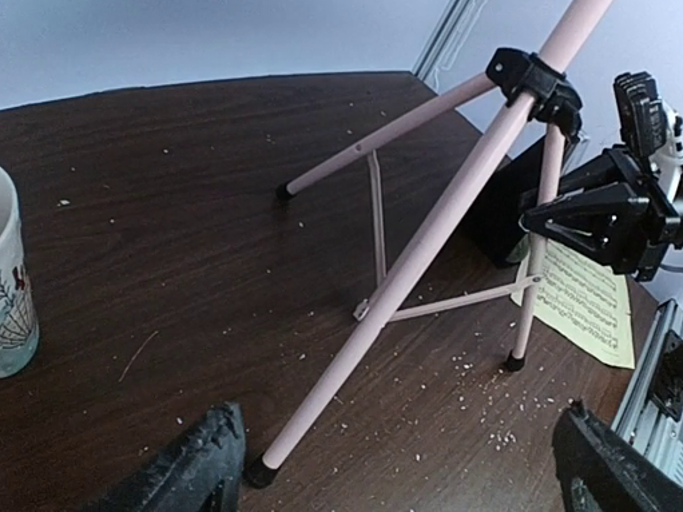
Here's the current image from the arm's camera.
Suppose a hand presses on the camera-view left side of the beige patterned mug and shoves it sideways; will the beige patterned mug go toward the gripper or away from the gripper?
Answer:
toward the gripper
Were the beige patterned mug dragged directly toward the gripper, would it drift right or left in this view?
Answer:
right
